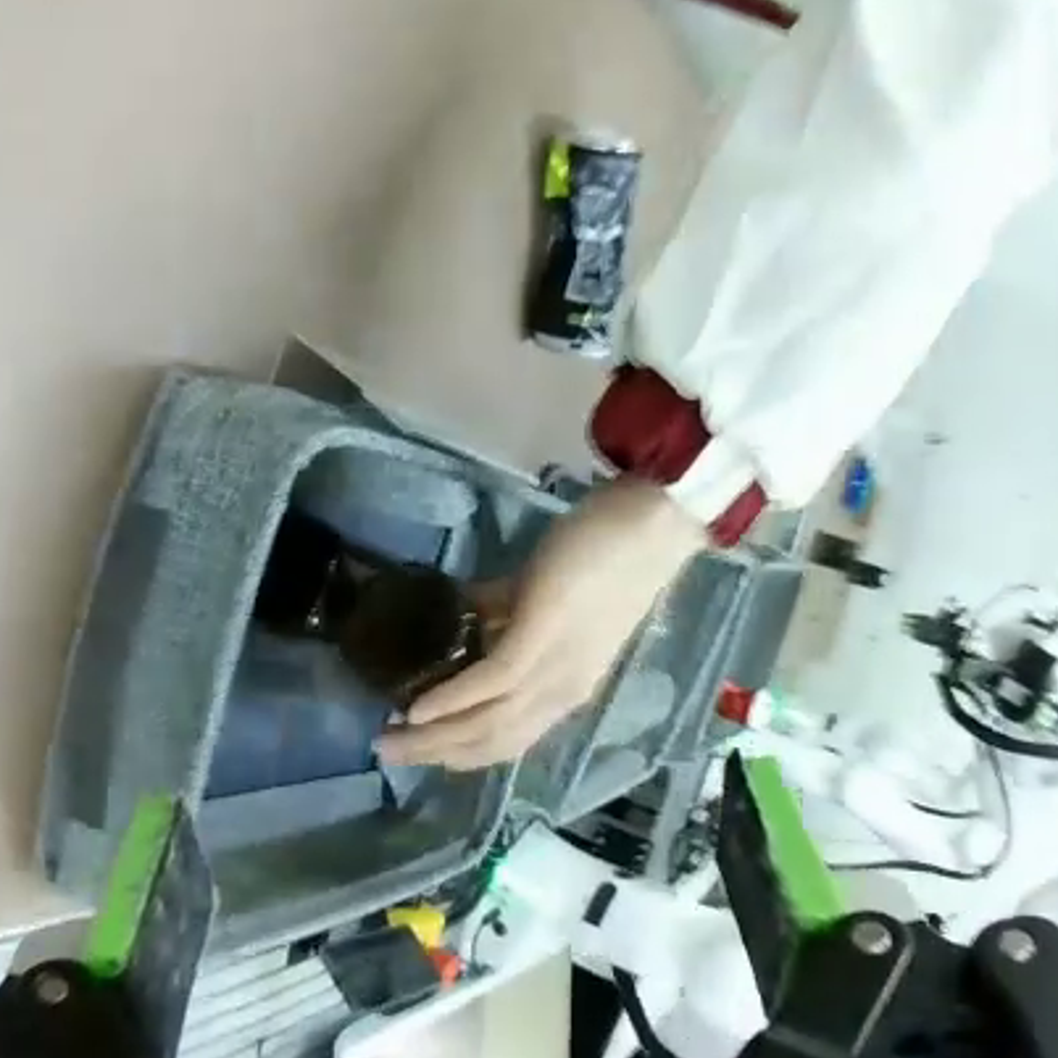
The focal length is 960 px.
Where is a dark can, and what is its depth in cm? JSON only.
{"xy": [590, 172], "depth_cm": 50.6}
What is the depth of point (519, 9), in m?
0.466
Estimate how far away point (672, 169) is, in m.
0.673
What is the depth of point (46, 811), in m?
0.359
